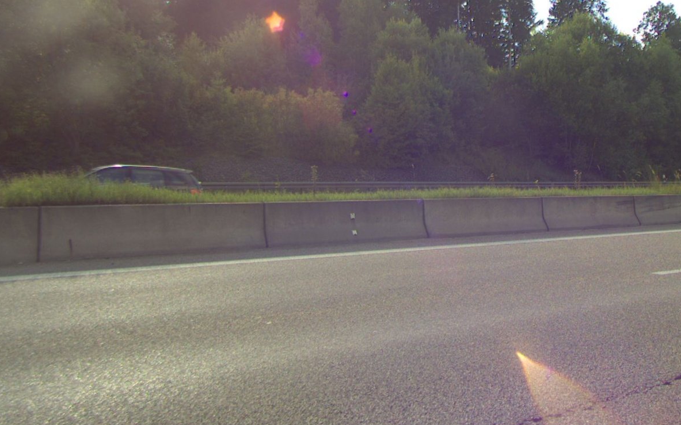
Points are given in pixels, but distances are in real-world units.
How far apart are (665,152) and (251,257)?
50.8 metres

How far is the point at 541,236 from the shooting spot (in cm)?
1158

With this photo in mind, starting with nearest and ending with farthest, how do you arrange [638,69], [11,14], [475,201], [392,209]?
[392,209]
[475,201]
[11,14]
[638,69]

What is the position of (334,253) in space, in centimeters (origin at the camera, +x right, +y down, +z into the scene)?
(-8, 64, 947)

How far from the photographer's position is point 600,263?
27.4ft

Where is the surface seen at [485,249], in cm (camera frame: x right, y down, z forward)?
(258, 63, 997)

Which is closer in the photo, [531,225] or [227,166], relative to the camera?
[531,225]

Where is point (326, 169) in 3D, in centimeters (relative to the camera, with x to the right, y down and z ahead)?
(-81, -264, 3641)

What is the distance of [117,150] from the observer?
30817 mm

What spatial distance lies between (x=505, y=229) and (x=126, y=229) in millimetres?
7923

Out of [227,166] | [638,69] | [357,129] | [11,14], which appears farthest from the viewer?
[638,69]

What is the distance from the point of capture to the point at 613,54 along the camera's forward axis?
155ft

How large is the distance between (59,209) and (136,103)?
24.7m

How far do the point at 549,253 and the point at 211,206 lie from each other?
5.93 m

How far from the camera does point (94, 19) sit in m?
27.2

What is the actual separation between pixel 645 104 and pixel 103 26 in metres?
42.0

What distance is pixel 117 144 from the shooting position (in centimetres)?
3088

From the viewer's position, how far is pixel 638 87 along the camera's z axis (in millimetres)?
47868

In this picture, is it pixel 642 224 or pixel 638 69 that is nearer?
pixel 642 224

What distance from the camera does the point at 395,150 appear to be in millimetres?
38559

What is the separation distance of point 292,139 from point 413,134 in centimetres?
818

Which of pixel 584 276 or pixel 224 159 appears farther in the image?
pixel 224 159

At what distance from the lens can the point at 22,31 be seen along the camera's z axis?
2645 cm
